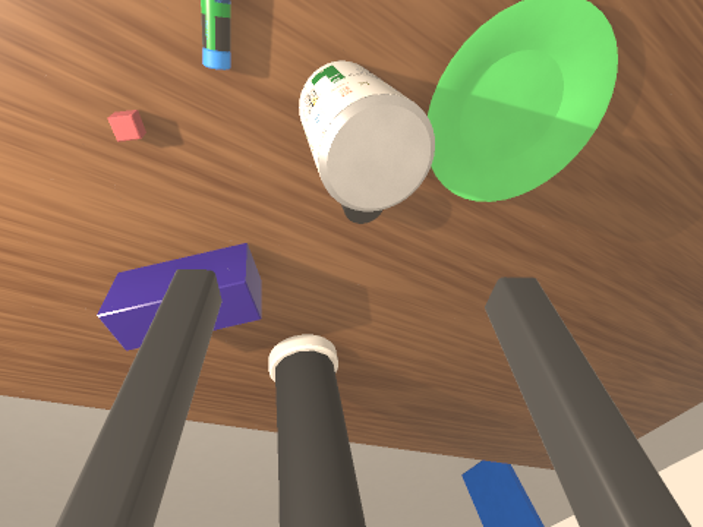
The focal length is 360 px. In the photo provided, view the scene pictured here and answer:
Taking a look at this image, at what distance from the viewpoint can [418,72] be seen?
290mm

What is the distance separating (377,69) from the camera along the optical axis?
282mm

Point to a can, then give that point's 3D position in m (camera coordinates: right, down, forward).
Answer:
(365,136), at (0.006, -0.066, 0.187)

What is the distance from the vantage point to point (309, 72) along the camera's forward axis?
0.892 ft

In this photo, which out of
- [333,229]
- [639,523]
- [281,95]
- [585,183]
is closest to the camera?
[639,523]

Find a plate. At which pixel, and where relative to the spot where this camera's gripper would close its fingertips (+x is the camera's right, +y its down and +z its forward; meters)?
(522,98), offset (0.143, -0.149, 0.215)

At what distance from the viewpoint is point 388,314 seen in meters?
0.454

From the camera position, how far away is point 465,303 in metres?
0.471

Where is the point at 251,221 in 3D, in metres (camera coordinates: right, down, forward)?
(-0.097, -0.040, 0.336)

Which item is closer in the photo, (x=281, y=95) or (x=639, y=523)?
(x=639, y=523)

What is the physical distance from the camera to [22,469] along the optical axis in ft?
5.481

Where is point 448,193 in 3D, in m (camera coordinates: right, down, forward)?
(0.095, -0.070, 0.366)

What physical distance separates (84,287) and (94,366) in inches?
4.95

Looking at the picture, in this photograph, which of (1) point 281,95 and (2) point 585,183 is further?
(2) point 585,183

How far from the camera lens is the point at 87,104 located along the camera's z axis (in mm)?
249

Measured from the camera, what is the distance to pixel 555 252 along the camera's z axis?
44.8 centimetres

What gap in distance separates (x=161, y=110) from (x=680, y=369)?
35.86 inches

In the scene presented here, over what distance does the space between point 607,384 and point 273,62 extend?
0.757 m

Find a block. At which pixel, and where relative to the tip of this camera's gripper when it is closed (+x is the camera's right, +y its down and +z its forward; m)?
(126,125), offset (-0.166, -0.109, 0.144)

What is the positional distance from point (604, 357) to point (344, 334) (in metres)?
0.455
